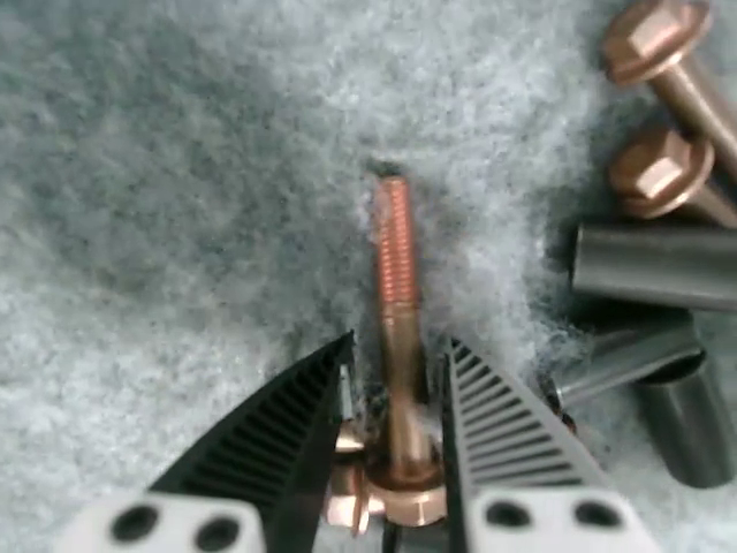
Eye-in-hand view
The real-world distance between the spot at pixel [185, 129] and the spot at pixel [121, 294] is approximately 4 cm.
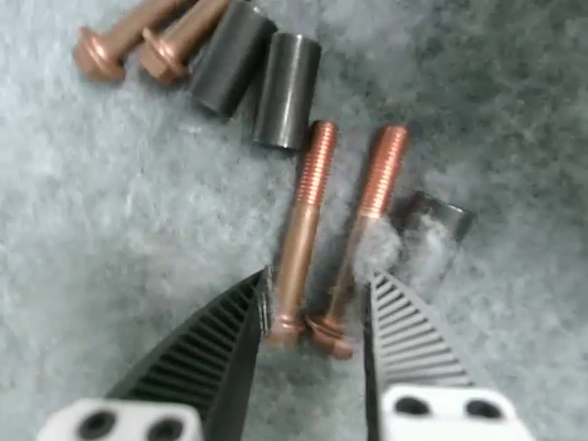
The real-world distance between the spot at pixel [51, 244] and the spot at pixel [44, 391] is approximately 6 cm.
